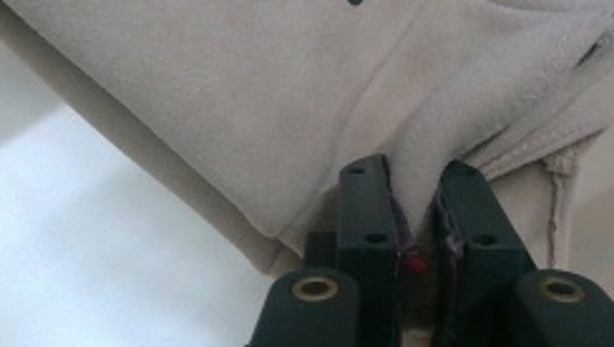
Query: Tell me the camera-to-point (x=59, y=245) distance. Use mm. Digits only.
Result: 219
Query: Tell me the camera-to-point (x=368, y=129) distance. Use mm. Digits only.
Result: 140
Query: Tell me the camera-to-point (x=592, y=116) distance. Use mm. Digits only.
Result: 132
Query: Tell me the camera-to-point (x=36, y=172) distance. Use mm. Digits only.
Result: 240
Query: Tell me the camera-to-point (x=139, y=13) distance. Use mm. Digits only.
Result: 128
